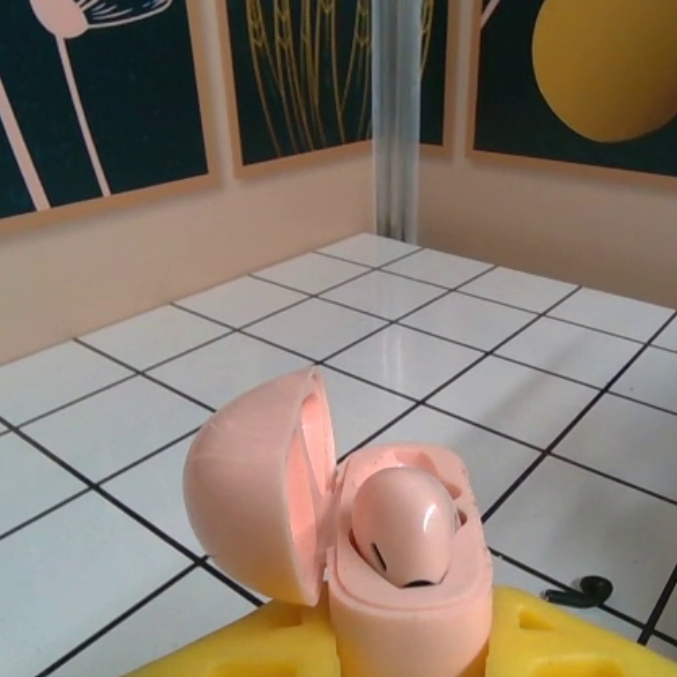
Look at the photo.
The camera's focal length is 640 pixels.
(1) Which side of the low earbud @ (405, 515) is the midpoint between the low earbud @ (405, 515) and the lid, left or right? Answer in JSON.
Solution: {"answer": "left"}
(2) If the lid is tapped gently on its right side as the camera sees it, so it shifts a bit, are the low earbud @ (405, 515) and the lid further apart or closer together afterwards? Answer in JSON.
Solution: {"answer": "further apart"}
